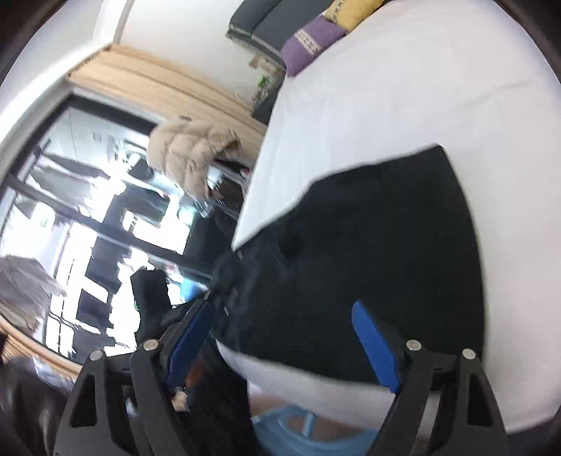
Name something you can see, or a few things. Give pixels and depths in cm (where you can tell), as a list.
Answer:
- pants [368,245]: 21.0 cm
- large window [87,218]
- beige jacket [189,154]: 118.2 cm

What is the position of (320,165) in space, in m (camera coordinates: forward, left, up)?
(0.368, -0.076, 0.140)

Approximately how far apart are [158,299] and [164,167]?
4.023 ft

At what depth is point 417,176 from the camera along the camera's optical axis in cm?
18.3

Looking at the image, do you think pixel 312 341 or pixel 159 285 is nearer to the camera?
pixel 312 341

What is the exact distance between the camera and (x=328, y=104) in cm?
43.5

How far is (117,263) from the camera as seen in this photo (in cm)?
193.8

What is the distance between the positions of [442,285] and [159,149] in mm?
1464

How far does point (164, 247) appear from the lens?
1297 millimetres

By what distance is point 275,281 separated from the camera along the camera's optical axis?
0.311 m

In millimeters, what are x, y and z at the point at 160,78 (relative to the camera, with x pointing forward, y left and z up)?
(1219, 1001, 1394)

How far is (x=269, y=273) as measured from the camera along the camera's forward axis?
1.088ft

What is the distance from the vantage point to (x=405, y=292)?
0.522ft

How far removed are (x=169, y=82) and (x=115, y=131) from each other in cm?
64.6

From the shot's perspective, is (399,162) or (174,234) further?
(174,234)

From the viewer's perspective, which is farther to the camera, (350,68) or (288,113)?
(288,113)

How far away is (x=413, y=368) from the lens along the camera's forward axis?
5.7 cm

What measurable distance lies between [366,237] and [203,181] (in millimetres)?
1267
